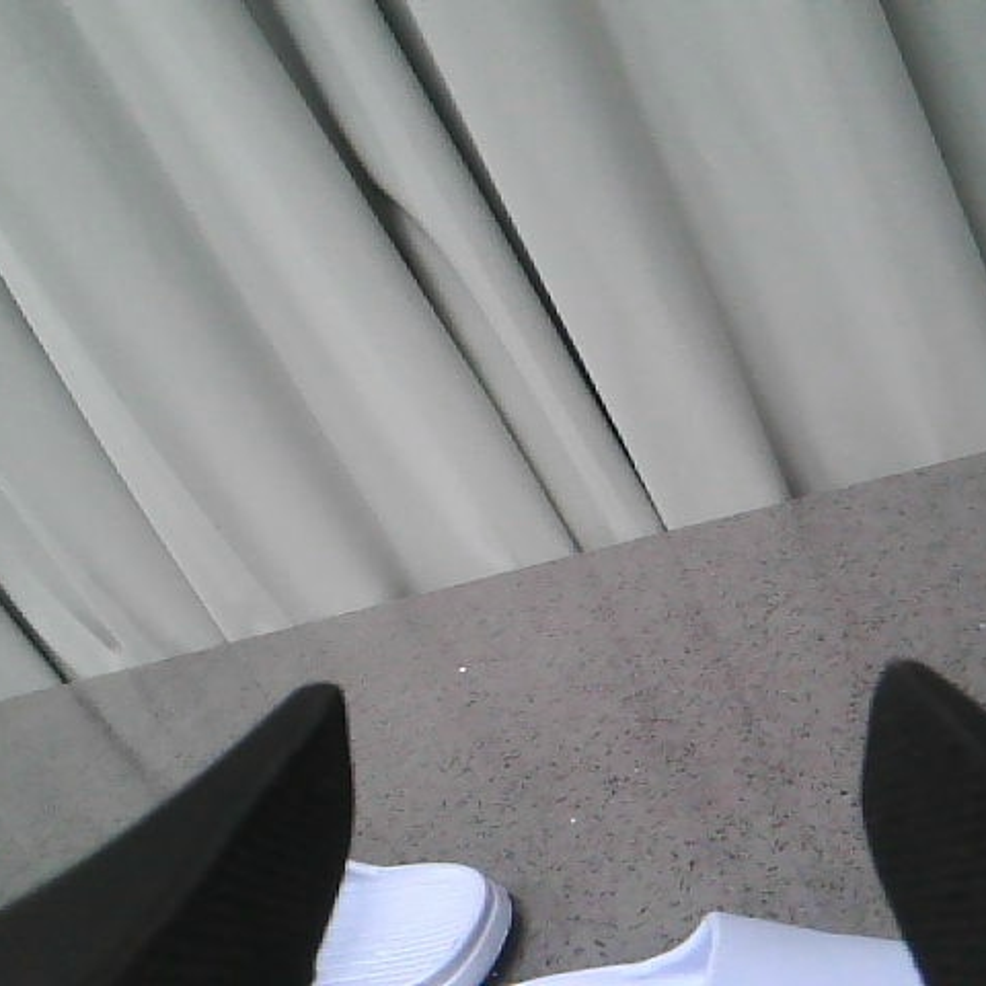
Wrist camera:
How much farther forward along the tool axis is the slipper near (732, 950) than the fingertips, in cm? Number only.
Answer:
16
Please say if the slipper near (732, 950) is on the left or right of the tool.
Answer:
right
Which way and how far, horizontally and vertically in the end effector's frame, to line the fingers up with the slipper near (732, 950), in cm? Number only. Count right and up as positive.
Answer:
4, -19
